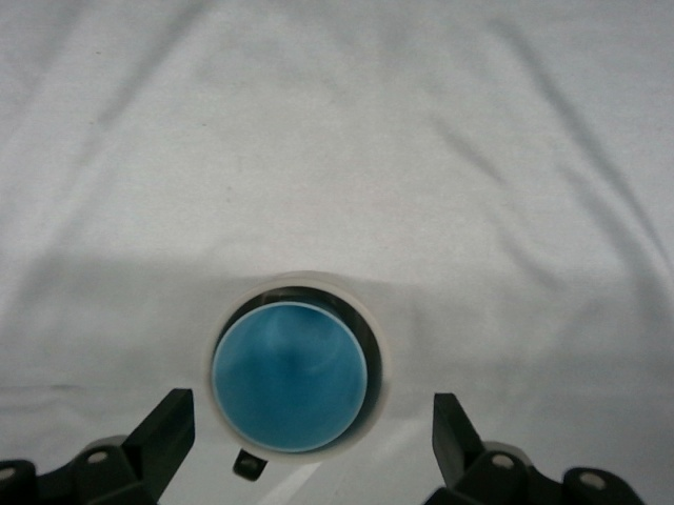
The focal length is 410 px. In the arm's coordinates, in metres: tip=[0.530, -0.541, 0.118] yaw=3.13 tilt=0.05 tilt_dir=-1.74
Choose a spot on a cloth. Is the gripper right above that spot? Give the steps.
Cloth: pixel (461, 157)
Going straight down, the gripper lands at: (323, 349)
Error right in the image: about 0.097 m
Error up in the image: about 0.124 m
Image right, in the arm's axes = (cos(yaw), sin(yaw)) = (cos(3.13), sin(3.13)) = (-1.000, 0.012)
Image up, in the arm's axes = (-sin(yaw), cos(yaw)) = (-0.012, -1.000)
Move = error right * image right + error up * image up = 0.097 * (-1.000, 0.012) + 0.124 * (-0.012, -1.000) = (-0.098, -0.123) m
Goal = tip + move = (0.530, -0.541) + (-0.098, -0.123) = (0.432, -0.664) m
Length of the move = sqrt((-0.098)^2 + (-0.123)^2) = 0.157 m
Lined up (within 0.02 m)? 0.157 >= 0.02, so no
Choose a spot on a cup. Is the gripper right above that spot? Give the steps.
Cup: pixel (291, 415)
Going straight down, the gripper lands at: (323, 349)
Error right in the image: about -0.016 m
Error up in the image: about -0.019 m
Image right, in the arm's axes = (cos(yaw), sin(yaw)) = (cos(3.13), sin(3.13)) = (-1.000, 0.012)
Image up, in the arm's axes = (-sin(yaw), cos(yaw)) = (-0.012, -1.000)
Move = error right * image right + error up * image up = -0.016 * (-1.000, 0.012) + (-0.019) * (-0.012, -1.000) = (0.016, 0.019) m
Goal = tip + move = (0.530, -0.541) + (0.016, 0.019) = (0.546, -0.522) m
Length of the move = sqrt(0.016^2 + 0.019^2) = 0.025 m
Lined up (within 0.02 m)? 0.025 >= 0.02, so no
